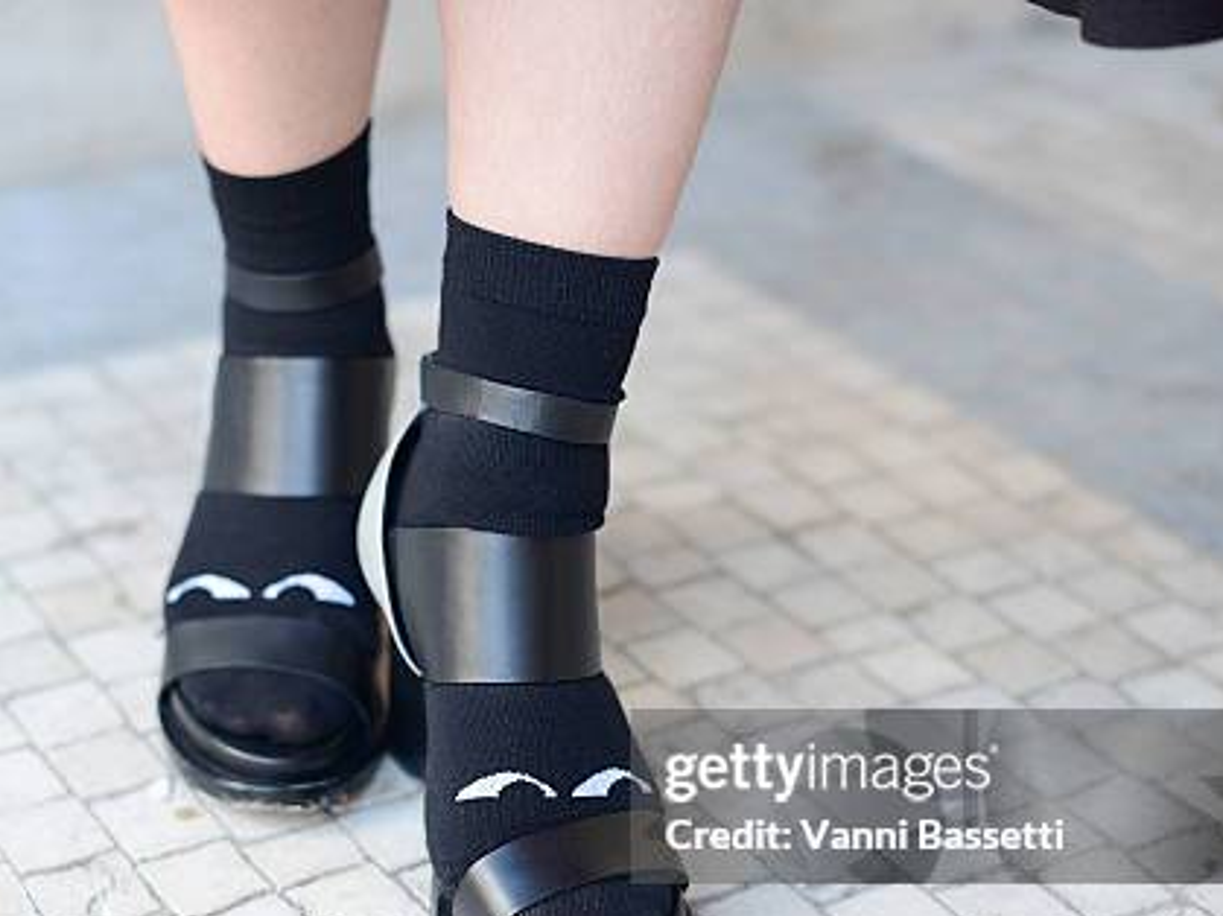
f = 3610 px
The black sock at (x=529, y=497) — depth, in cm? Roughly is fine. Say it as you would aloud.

one hundred thirty-five centimetres

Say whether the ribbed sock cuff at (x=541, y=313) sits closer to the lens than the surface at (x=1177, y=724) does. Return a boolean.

true

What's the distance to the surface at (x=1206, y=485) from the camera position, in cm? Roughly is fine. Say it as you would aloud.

one hundred seventy-seven centimetres

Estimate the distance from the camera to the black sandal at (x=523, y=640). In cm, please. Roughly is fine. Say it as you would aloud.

one hundred thirty-six centimetres

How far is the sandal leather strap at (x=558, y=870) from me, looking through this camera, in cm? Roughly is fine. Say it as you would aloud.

one hundred thirty-three centimetres

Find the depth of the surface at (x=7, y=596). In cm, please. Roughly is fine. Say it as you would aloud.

one hundred sixty-four centimetres

